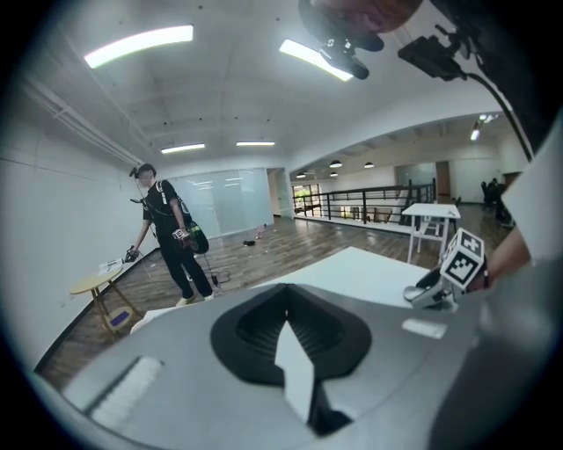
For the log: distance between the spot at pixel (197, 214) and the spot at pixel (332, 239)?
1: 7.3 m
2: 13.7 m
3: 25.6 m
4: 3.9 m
4: 3.9 m
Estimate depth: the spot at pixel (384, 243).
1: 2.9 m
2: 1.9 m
2: 1.9 m
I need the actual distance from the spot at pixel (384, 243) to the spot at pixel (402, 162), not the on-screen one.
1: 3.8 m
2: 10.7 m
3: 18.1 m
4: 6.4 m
1: 3.8 m
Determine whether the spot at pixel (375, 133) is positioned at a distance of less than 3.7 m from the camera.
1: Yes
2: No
1: Yes
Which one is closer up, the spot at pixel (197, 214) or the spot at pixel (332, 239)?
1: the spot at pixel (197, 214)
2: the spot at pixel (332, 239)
2: the spot at pixel (332, 239)
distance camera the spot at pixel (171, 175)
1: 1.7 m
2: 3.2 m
2: 3.2 m
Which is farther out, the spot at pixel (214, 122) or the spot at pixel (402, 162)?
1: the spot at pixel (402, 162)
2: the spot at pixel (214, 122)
1: the spot at pixel (402, 162)
